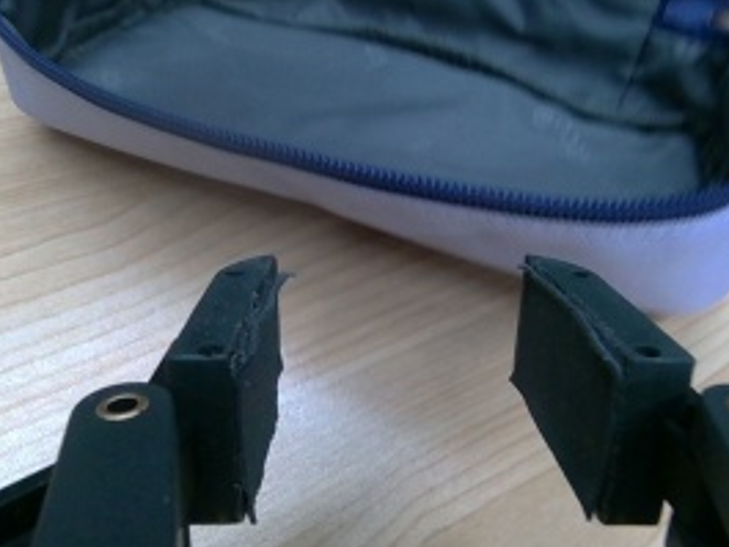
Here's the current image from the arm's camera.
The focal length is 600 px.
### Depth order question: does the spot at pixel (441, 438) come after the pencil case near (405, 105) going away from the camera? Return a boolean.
False

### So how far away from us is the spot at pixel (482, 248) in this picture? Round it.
Somewhere near 5 inches.

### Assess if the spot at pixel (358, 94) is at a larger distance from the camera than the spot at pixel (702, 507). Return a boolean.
True

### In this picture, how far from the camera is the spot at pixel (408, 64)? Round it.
That's 8 inches.

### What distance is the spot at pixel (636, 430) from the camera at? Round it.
That's 3 inches.

